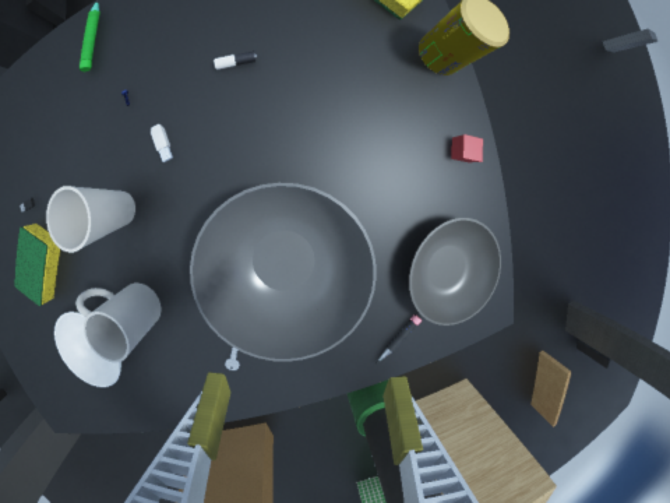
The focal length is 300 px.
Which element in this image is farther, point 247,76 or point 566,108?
point 566,108

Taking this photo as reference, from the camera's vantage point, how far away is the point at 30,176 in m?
0.268

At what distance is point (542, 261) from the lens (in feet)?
5.208

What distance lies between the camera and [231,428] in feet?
4.906

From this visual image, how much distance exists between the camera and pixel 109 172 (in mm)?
299

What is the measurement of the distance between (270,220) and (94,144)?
0.275 metres

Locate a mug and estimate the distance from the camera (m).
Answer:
(126, 313), 0.268 m

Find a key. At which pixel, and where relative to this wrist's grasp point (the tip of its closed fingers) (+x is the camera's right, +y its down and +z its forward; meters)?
(232, 361), offset (-0.133, 0.104, 0.277)

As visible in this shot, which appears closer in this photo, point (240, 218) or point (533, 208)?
point (240, 218)

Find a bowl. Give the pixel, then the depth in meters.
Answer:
(282, 271), 0.363 meters

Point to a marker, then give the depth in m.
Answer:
(399, 337), 0.403 m

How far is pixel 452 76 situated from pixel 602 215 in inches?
91.40

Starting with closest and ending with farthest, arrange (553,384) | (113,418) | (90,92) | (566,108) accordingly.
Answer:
(90,92), (113,418), (566,108), (553,384)

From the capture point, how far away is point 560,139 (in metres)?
1.429

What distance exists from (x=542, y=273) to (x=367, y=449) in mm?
1646

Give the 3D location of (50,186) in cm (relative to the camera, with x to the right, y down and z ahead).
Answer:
(-41.5, -9.7, 28.1)

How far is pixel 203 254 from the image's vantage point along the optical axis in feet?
0.948

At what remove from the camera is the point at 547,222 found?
60.34 inches

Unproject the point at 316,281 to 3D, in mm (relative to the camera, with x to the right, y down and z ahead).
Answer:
(-24, 38, 370)

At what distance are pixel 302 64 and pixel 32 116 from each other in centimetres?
43.2

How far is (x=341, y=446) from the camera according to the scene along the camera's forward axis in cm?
165.3

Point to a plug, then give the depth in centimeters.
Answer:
(161, 141), 29.3 centimeters

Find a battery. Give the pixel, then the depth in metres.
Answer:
(235, 60), 0.287 metres
